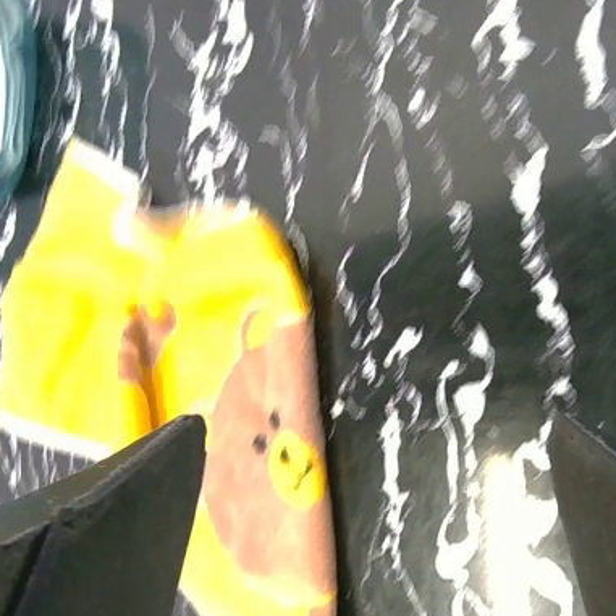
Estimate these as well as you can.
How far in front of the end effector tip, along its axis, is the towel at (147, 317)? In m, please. 0.214 m
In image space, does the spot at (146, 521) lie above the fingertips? no
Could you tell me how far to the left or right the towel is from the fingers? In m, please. 0.158 m left
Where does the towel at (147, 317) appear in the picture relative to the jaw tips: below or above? above
